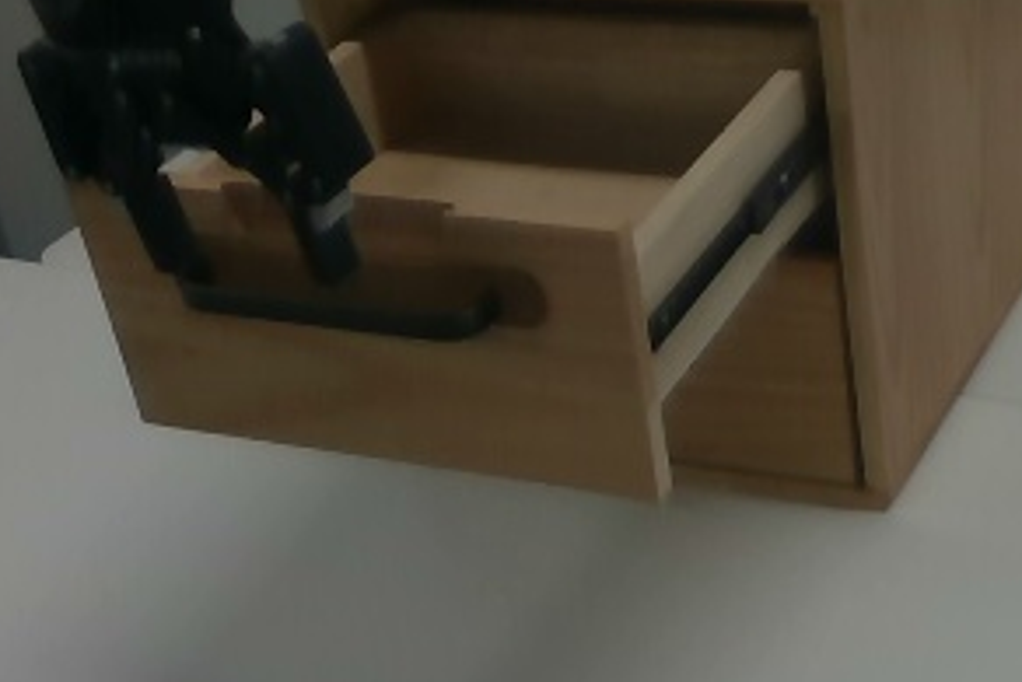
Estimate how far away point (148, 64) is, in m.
0.807
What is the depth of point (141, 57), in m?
0.807
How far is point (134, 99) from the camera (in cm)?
81.5
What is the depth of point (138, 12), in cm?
76.8
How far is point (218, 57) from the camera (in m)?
0.788
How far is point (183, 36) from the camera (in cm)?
78.7
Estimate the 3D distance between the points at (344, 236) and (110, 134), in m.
0.103
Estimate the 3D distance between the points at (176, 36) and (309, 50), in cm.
5.0
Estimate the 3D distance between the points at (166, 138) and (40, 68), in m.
0.061
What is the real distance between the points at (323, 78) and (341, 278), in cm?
8.5
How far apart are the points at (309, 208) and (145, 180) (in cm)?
9.6
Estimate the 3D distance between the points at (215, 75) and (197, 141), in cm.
3.8
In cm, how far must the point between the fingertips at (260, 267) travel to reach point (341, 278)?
4.9
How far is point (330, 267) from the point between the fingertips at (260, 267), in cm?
5.0
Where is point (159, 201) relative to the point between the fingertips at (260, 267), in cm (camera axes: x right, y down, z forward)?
-4.4, -2.8, 0.9
